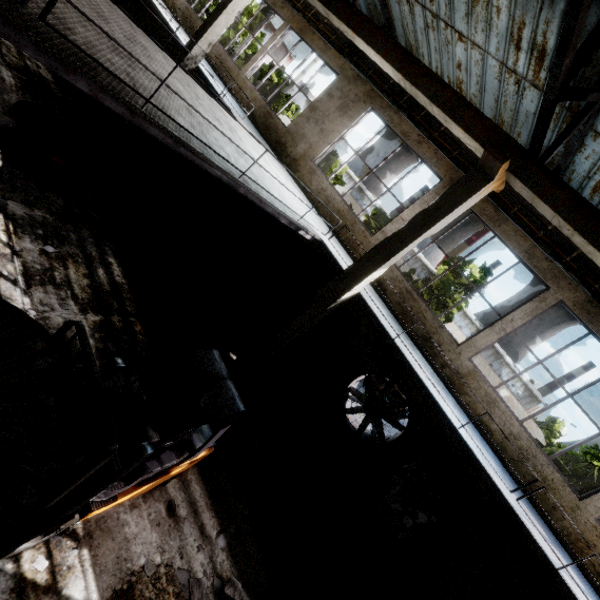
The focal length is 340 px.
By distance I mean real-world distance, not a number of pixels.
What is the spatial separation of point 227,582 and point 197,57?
14.2 m

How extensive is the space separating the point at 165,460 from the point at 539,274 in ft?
30.2

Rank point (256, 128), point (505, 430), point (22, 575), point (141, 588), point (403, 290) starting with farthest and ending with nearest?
point (256, 128) → point (403, 290) → point (505, 430) → point (141, 588) → point (22, 575)

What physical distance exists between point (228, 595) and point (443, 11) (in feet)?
40.9

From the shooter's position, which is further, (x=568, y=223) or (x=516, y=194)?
(x=516, y=194)

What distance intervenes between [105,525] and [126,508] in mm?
348

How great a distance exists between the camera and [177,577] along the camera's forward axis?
507 cm

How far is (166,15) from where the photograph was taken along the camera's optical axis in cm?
1395

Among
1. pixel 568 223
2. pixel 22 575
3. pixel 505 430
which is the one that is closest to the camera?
pixel 22 575

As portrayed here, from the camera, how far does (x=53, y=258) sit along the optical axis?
6837 mm

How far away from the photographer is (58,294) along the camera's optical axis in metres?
6.42

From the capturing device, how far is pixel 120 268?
8.25 metres

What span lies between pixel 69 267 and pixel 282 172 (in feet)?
22.1

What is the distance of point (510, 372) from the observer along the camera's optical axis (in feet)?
149

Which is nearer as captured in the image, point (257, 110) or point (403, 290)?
point (403, 290)

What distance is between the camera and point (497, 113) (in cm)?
880

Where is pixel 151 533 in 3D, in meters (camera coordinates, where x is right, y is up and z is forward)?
(-2.22, -3.47, 5.16)

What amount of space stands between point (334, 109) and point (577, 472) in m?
24.7

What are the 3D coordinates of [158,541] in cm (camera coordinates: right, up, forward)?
(-211, -360, 518)

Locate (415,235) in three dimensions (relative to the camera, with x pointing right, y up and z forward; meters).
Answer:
(2.42, 1.35, 6.97)

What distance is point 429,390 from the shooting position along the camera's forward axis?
7.03 m

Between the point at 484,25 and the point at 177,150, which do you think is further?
the point at 484,25

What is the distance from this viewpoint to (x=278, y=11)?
13.6 metres
